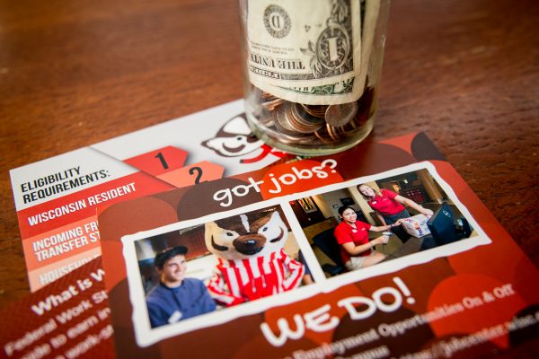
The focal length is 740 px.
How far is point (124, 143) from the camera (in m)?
0.451
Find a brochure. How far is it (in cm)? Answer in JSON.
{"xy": [123, 179], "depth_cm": 42.7}
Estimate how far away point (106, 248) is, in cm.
38.8
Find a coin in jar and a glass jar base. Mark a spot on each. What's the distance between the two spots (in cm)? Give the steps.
Coin in jar: at (340, 114), depth ~ 41.5 cm
Glass jar base: at (309, 144), depth ~ 42.9 cm
Difference in the image plane ~ 2.4 cm
Depth difference = 42.9 - 41.5 = 1.4 cm
Total distance = sqrt(difference in the image plane**2 + depth difference**2) = sqrt(2.4**2 + 1.4**2) = 2.8 cm
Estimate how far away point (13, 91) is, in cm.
49.3
